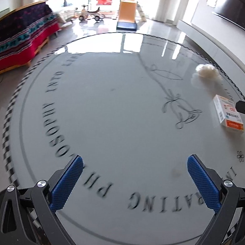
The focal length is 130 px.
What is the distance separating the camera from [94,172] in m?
0.166

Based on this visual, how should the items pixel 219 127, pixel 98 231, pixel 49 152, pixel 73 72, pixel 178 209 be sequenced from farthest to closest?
pixel 73 72
pixel 219 127
pixel 49 152
pixel 178 209
pixel 98 231

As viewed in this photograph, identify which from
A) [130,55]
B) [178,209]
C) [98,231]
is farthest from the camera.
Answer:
[130,55]

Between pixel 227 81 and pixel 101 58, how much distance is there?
47.0 centimetres

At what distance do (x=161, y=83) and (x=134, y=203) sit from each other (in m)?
0.255

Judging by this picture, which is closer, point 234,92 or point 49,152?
point 49,152

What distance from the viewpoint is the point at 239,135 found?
219 millimetres

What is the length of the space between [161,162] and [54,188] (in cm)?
15.4

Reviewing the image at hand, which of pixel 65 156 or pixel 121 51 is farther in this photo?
pixel 121 51

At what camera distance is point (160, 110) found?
9.32 inches

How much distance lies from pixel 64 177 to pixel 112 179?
0.096 metres

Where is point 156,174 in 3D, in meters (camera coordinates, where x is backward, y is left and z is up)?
(-0.170, -0.047, -0.076)

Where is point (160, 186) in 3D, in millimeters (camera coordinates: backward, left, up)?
(-160, -52, -91)

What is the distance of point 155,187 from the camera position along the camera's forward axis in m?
0.159

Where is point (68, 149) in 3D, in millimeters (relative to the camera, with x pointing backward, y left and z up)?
(-181, 82, -41)

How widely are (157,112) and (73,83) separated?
0.191 metres

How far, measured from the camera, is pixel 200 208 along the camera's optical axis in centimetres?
13.8

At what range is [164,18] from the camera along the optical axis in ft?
7.731

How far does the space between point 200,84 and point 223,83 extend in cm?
14.2

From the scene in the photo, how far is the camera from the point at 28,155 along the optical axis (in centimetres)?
16.5

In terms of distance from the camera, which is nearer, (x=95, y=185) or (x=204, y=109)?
(x=95, y=185)

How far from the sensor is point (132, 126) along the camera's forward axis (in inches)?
8.35

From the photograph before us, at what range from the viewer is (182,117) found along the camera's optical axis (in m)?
0.232
